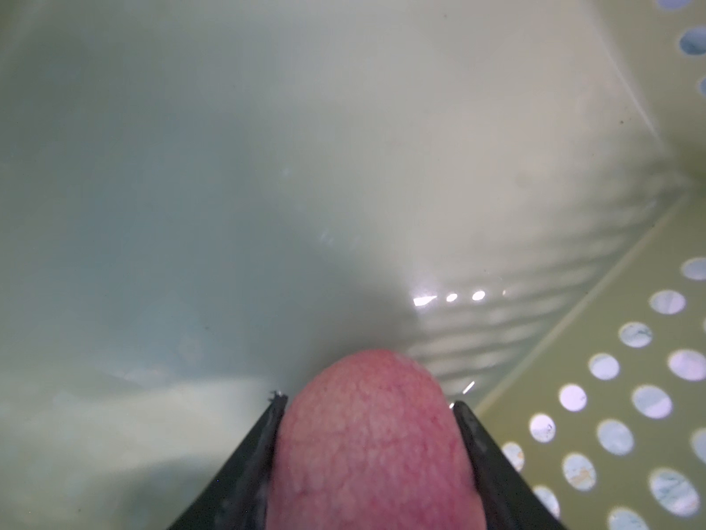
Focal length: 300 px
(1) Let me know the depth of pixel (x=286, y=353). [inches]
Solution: About 4.5 inches from the camera.
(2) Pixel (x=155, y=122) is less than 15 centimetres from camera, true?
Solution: Yes.
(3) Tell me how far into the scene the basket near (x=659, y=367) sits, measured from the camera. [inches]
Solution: Its depth is about 3.6 inches.
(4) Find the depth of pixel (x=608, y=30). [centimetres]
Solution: It's 8.8 centimetres away.
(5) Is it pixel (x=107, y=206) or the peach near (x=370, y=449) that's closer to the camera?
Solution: The peach near (x=370, y=449), I think.
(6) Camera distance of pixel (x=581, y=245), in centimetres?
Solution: Looks like 11.1 centimetres.
